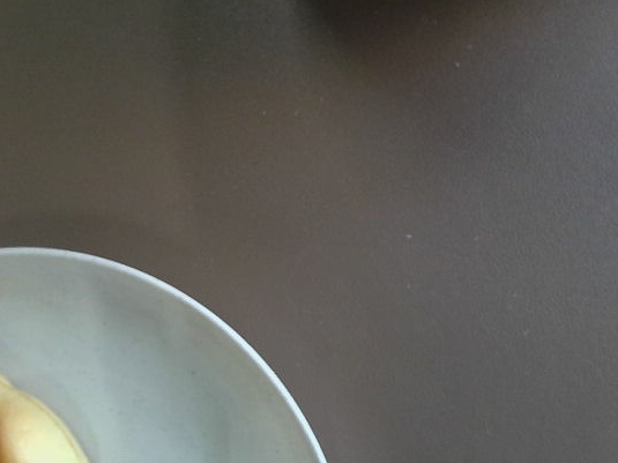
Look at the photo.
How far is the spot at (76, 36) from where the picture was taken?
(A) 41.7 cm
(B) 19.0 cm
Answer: B
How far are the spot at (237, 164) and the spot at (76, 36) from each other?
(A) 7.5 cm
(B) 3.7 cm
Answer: A
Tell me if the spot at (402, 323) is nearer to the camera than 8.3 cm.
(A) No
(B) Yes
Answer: A
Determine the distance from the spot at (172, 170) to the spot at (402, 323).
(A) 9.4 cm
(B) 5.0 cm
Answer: A
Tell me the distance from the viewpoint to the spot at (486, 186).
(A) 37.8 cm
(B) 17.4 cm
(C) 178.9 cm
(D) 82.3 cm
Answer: B
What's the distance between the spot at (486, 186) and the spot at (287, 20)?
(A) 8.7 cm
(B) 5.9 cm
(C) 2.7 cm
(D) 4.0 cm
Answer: A
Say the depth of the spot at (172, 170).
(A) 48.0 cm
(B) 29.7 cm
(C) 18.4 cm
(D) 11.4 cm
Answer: C
